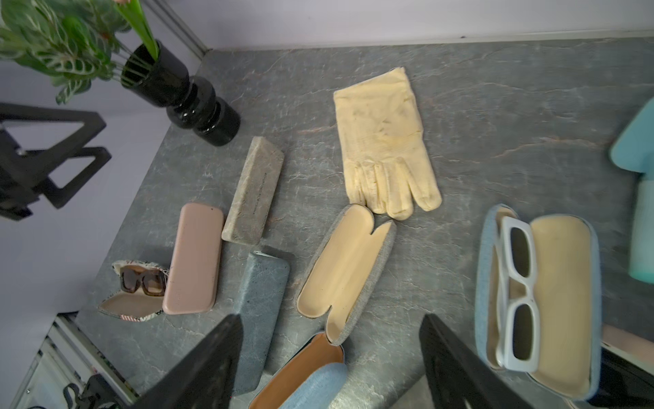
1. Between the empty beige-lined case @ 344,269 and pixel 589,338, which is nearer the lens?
pixel 589,338
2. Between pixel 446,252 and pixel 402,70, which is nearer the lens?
pixel 446,252
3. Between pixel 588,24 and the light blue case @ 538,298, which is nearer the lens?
the light blue case @ 538,298
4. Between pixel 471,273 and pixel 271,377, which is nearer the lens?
pixel 471,273
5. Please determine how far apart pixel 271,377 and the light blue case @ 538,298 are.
13.8 in
